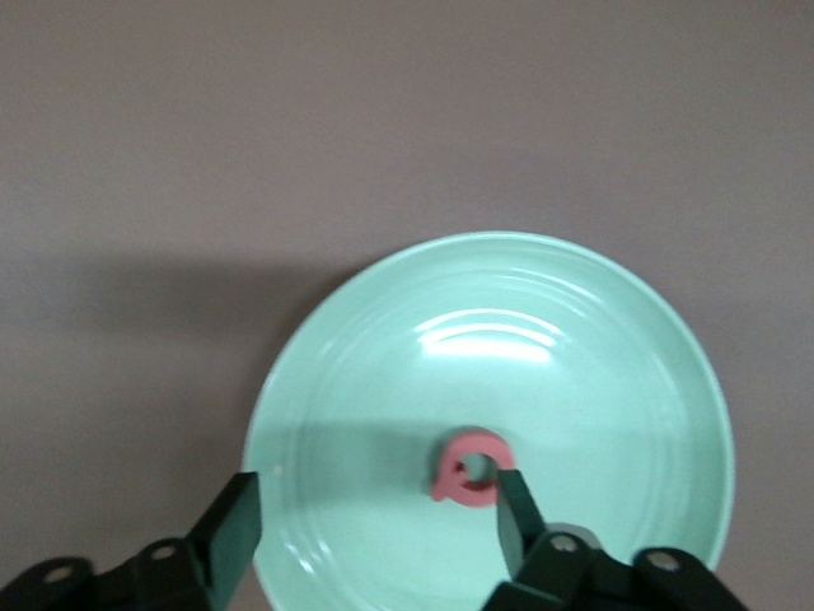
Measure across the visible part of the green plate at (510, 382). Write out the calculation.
Real size ~ 19.4 cm
Opposite edges: (243, 454), (719, 386)
Apparent size = sqrt((719 - 243)**2 + (454 - 386)**2) = 481 px
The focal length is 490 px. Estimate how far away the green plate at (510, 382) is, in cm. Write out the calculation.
Distance = focal length * real size / apparent size = 490 * 19.4 / 481 = 19.8 cm
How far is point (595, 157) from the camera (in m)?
0.219
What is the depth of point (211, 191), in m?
0.203
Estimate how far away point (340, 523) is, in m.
0.203
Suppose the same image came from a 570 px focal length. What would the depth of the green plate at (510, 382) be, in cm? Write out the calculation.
Distance = focal length * real size / apparent size = 570 * 19.4 / 481 = 23.0 cm
